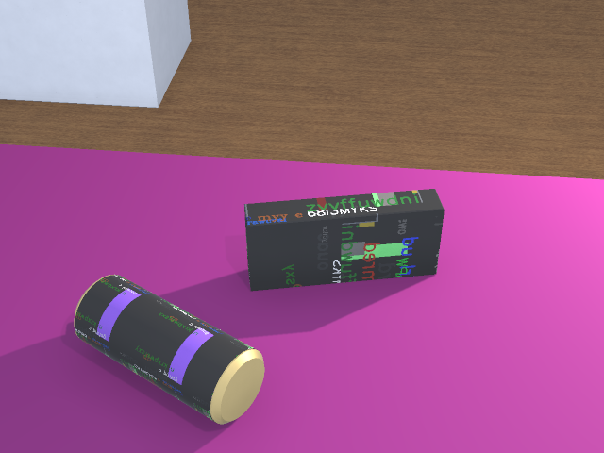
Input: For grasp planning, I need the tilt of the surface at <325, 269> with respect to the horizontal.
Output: Approx. 90 deg.
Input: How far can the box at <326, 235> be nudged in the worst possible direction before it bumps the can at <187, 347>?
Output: Approx. 2.8in.
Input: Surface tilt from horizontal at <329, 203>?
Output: Approx. 0 deg.
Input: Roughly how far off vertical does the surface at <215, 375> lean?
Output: Approx. 56 deg.
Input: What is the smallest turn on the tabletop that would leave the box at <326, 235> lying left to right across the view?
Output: Approx. 7 deg.
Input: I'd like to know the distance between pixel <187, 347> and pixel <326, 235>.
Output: Approx. 5.8in.
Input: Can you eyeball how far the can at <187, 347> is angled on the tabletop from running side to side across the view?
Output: Approx. 36 deg.
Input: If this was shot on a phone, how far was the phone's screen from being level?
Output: Approx. 52 deg.
